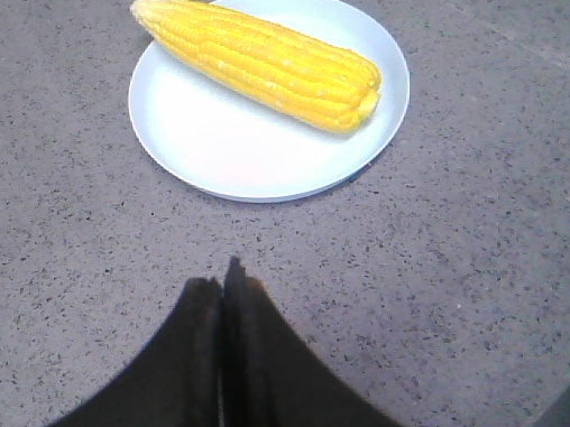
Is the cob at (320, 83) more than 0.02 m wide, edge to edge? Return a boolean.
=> True
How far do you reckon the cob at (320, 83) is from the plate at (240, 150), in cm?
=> 6.6 cm
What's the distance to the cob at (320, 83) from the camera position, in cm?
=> 32.7 cm
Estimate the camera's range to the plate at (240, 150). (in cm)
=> 35.4 cm
